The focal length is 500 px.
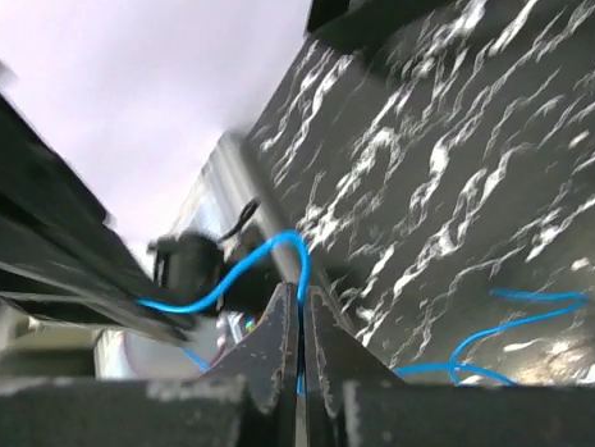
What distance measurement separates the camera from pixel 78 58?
66.4 cm

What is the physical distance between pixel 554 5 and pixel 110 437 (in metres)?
0.455

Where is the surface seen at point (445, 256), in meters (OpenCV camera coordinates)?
(0.125, 0.028, 0.419)

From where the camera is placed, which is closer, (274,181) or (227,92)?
(274,181)

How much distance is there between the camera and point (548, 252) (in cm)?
34.9

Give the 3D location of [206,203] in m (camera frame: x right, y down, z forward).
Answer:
(-0.144, -0.032, 0.799)

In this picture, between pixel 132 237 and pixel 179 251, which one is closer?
pixel 179 251

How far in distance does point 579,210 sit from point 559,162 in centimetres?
4.0

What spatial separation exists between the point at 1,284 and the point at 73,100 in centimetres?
58.9

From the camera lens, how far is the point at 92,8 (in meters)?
0.630

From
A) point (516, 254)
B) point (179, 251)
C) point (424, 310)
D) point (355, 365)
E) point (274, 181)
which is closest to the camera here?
point (355, 365)

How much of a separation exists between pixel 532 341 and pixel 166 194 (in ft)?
2.136

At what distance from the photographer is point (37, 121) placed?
70.0 cm

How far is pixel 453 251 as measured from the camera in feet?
1.358

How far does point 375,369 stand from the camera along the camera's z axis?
0.085m

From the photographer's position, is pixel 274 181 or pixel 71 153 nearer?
pixel 274 181

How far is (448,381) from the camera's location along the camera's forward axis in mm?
389

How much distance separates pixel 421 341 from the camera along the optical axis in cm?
41.9

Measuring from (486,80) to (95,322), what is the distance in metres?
0.370

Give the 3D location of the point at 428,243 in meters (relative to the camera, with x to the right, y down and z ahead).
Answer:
(0.114, 0.018, 0.437)

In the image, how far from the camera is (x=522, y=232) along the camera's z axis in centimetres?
36.9

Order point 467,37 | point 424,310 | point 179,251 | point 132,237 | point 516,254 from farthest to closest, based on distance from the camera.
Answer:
point 132,237, point 179,251, point 467,37, point 424,310, point 516,254

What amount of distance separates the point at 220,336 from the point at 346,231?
9.88 inches
